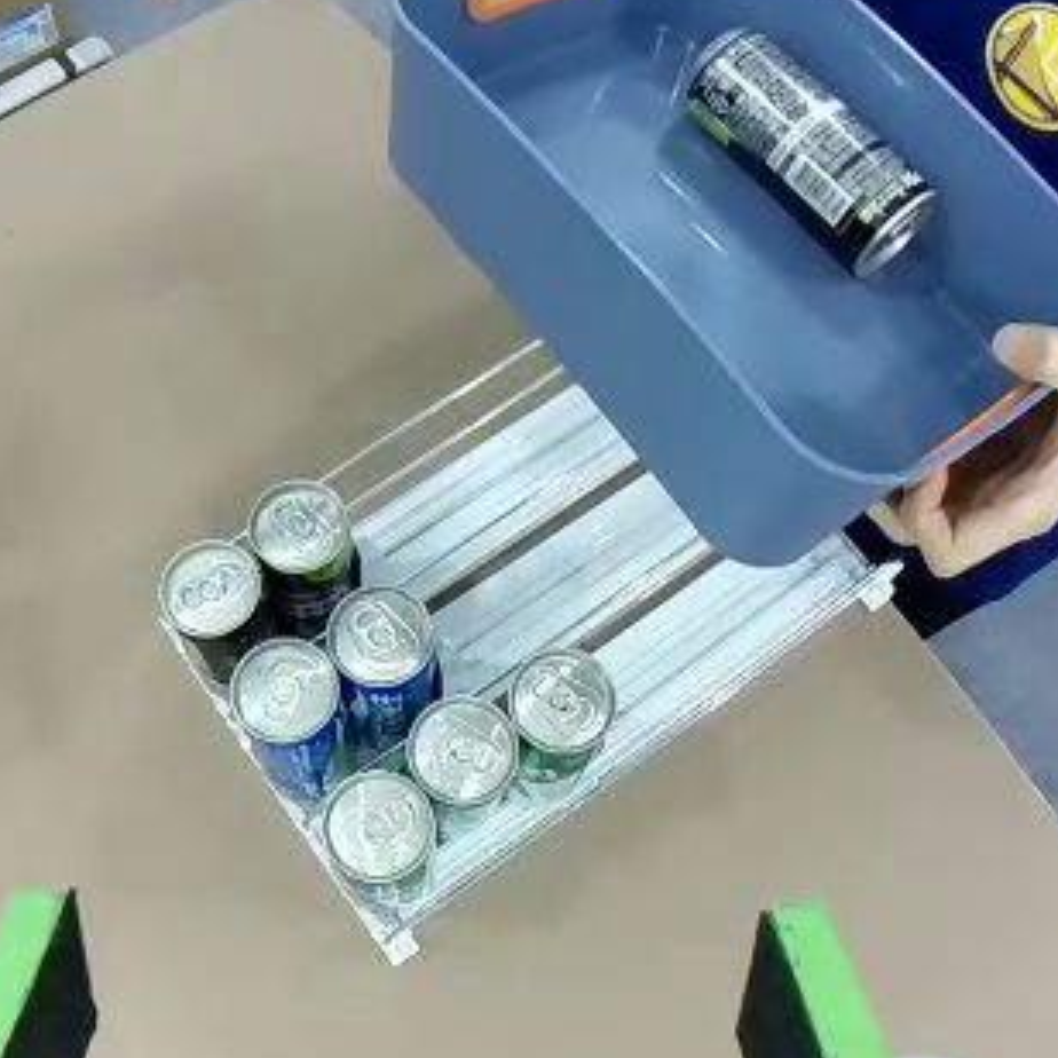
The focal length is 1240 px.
- the green can near (561,699) - width: 2 in
- estimated depth of the green can near (561,699): 23 in
